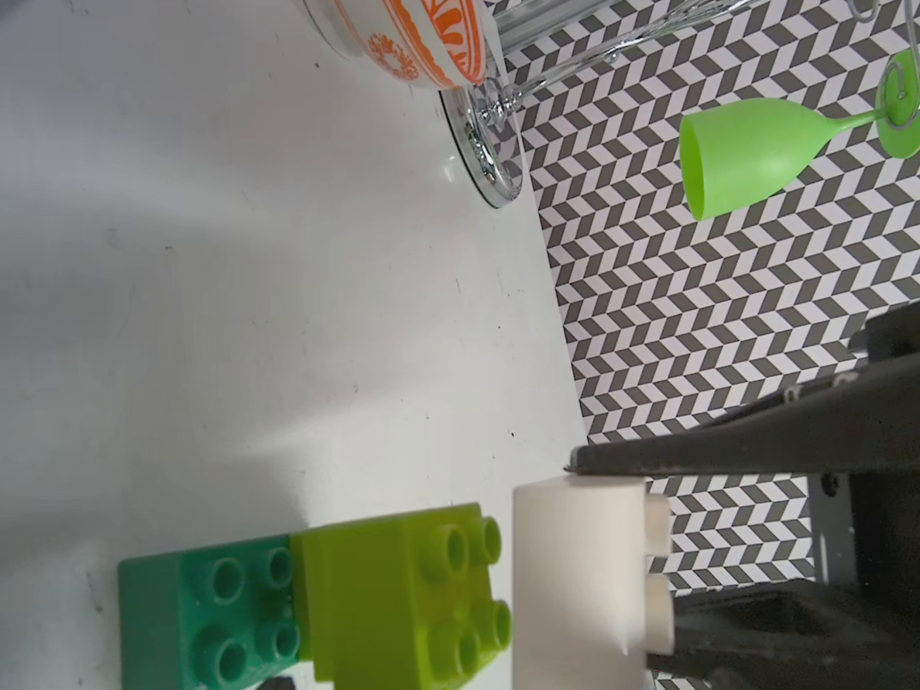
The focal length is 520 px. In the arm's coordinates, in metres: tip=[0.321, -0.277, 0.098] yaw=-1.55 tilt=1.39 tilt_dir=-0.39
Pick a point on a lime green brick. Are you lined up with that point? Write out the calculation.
Lime green brick: at (406, 626)
Where the gripper would land if lowered straight down: (477, 687)
Error right in the picture ≈ -0.012 m
Error up in the picture ≈ 0.008 m
Picture right, in the arm's axes = (cos(yaw), sin(yaw)) = (cos(-1.55), sin(-1.55)) = (0.021, -1.000)
Picture up, in the arm's axes = (-sin(yaw), cos(yaw)) = (1.000, 0.021)
Move = error right × picture right + error up × picture up = -0.012 × (0.021, -1.000) + 0.008 × (1.000, 0.021) = (0.008, 0.012) m
Target = tip + move = (0.321, -0.277) + (0.008, 0.012) = (0.329, -0.265) m
Distance to move = √(0.008² + 0.012²) = 0.014 m
Lined up (within 0.02 m)? 0.014 < 0.02, so yes
